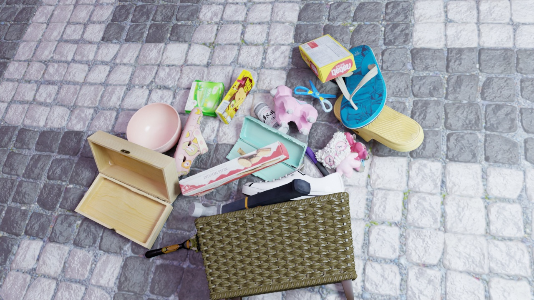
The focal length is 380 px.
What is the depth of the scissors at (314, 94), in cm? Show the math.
Edges: (295, 87), (332, 108)
Real size parallel to the image plane ≈ 11.2 cm
Apparent size = √((332 - 295)² + (108 - 87)²) = 43 px
Distance = focal length × real size / apparent size = 380 × 11.2 / 43 = 99.0 cm
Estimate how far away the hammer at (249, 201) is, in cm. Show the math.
Edges: (189, 213), (310, 186)
Real size parallel to the image plane ≈ 27.2 cm
Apparent size = √((310 - 189)² + (213 - 186)²) = 124 px
Distance = focal length × real size / apparent size = 380 × 27.2 / 124 = 83.4 cm
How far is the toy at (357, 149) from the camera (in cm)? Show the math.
Edges: (349, 132), (360, 172)
Real size parallel to the image plane ≈ 10.1 cm
Apparent size = √((360 - 349)² + (172 - 132)²) = 41 px
Distance = focal length × real size / apparent size = 380 × 10.1 / 41 = 93.6 cm
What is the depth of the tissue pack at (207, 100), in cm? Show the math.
Edges: (188, 95), (221, 99)
Real size parallel to the image plane ≈ 9.7 cm
Apparent size = √((221 - 188)² + (99 - 95)²) = 33 px
Distance = focal length × real size / apparent size = 380 × 9.7 / 33 = 111.7 cm
